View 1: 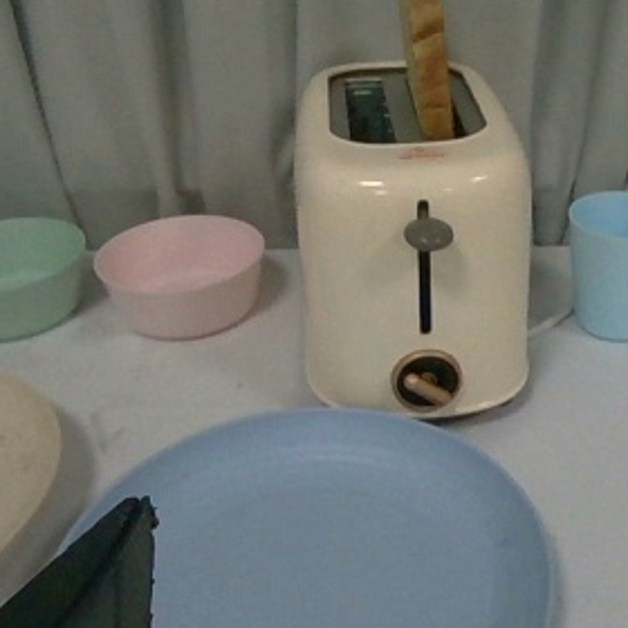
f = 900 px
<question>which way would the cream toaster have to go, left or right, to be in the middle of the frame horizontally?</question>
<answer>left</answer>
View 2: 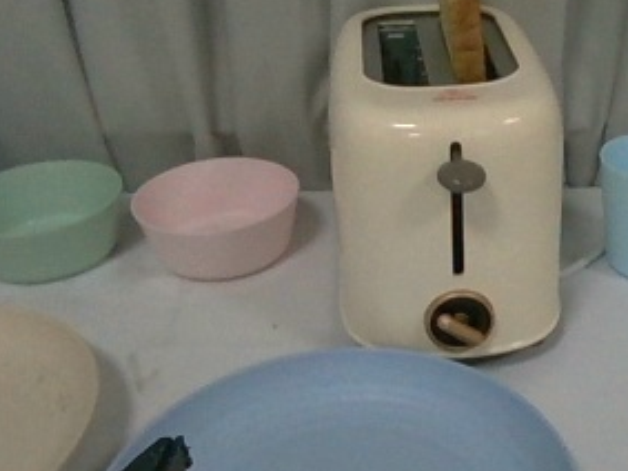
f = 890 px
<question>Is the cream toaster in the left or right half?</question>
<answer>right</answer>
